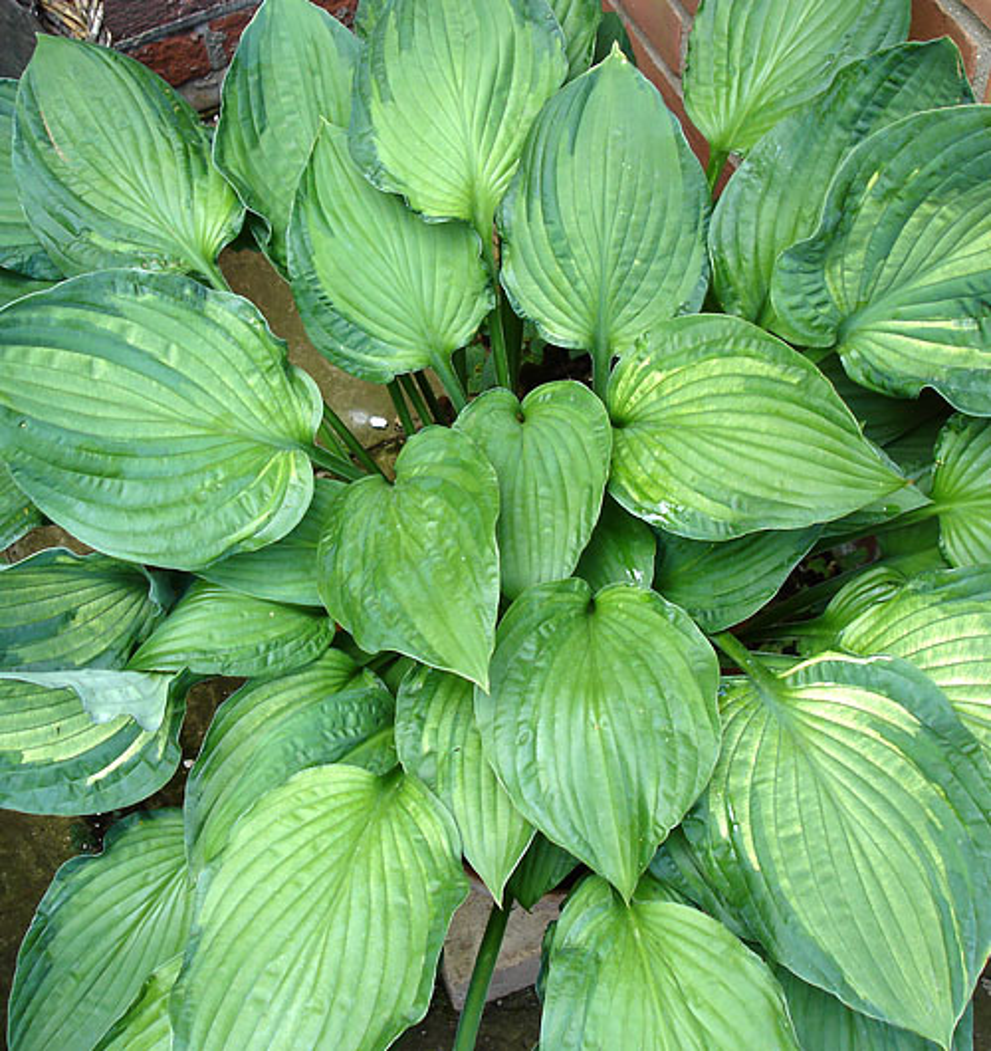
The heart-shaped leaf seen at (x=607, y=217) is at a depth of 837 mm.
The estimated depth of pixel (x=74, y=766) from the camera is 822 mm.
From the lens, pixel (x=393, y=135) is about 855 mm away.
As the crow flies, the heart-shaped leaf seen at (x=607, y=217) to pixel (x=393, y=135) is 136 mm.
